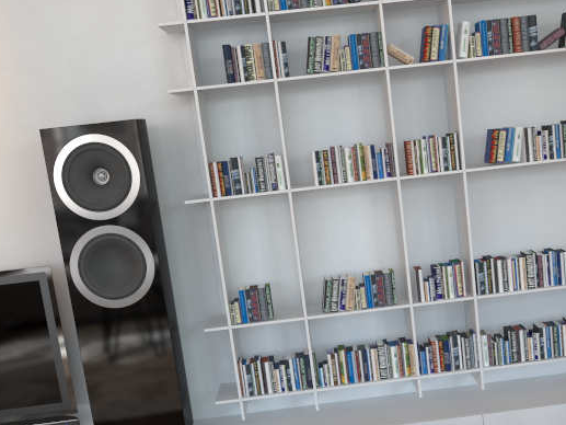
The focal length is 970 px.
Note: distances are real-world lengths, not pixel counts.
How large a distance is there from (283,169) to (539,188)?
0.88 m

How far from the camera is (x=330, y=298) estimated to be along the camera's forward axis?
3.05 meters

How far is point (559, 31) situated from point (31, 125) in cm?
167

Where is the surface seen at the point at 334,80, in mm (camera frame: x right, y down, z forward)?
(169, -419, 3198)

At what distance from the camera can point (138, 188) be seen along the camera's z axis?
2913mm

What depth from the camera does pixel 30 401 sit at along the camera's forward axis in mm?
3106

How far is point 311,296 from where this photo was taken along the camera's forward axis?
326cm

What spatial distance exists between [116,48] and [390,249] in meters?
1.07

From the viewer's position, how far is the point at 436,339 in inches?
122

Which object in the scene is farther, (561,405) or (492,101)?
(492,101)

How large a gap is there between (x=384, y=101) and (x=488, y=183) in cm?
45

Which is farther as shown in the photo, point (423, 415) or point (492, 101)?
point (492, 101)

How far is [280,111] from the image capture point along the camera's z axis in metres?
2.99

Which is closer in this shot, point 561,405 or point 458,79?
point 561,405

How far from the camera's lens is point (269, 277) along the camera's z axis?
3254 millimetres

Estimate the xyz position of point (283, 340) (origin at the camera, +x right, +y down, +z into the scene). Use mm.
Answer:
(-2, 430, 3271)

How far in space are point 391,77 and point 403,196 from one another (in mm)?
383

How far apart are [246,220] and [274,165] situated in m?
0.29

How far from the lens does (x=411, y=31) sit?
3.18 meters

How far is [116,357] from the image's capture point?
2.96m

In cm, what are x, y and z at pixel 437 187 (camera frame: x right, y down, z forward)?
(51, -8, 322)
